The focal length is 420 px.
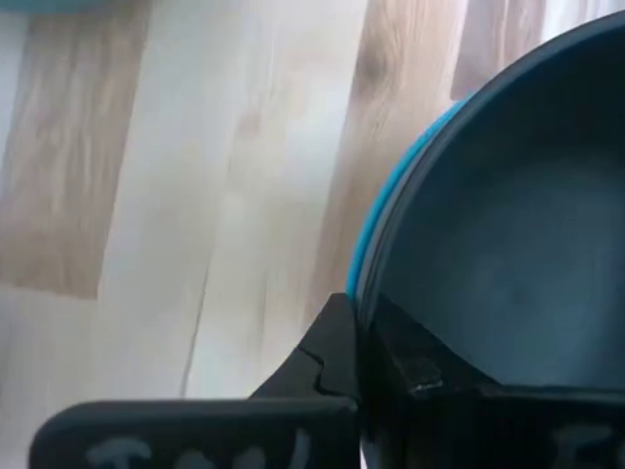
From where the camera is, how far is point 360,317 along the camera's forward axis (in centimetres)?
8.9

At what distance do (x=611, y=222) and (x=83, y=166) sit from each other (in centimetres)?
19.3

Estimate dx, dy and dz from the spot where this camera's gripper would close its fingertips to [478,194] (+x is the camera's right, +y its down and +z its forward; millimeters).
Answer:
(40, -31, 17)

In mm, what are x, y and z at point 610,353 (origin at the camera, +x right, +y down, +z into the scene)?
(98, 39, 138)

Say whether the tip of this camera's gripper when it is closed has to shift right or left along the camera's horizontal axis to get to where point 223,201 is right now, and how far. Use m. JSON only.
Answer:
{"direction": "left", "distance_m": 0.046}

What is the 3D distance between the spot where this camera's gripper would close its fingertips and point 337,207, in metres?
0.078

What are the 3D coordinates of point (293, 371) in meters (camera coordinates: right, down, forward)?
(-0.003, 0.021, 0.065)

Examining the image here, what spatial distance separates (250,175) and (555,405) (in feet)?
0.505

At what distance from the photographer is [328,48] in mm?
177

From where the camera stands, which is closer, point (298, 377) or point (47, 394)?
point (298, 377)

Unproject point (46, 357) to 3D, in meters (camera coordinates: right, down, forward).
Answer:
(-0.110, 0.051, 0.171)

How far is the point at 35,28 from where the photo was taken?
0.165 meters

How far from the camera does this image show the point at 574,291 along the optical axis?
13.7 centimetres

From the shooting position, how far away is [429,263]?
0.125m

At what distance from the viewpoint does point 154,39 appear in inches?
6.69

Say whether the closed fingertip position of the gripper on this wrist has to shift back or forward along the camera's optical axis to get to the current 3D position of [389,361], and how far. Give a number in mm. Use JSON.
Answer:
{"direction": "back", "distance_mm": 39}

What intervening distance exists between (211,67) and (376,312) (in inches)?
5.16

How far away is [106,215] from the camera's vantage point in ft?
0.561

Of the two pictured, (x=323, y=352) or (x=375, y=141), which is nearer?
(x=323, y=352)

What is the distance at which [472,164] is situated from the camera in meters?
0.121

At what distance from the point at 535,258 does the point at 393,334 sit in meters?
0.078

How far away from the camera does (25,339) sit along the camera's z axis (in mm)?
170

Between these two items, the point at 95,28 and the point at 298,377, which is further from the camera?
the point at 95,28

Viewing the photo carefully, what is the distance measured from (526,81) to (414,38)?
0.091 meters

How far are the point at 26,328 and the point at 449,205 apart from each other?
0.171 m
